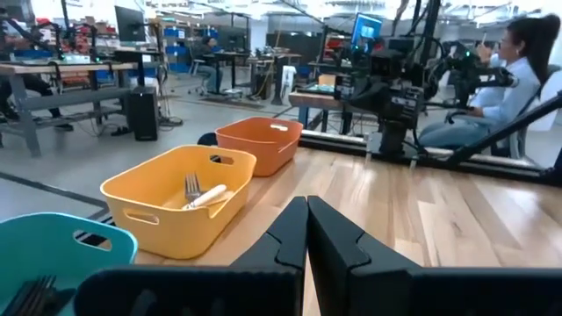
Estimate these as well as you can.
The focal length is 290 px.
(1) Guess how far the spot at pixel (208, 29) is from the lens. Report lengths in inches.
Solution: Estimated at 200.7 in.
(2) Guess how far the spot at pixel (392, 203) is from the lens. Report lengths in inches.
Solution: Estimated at 20.5 in.
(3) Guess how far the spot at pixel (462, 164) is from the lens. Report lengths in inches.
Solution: Estimated at 26.7 in.
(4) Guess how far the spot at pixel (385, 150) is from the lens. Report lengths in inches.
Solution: Estimated at 28.6 in.
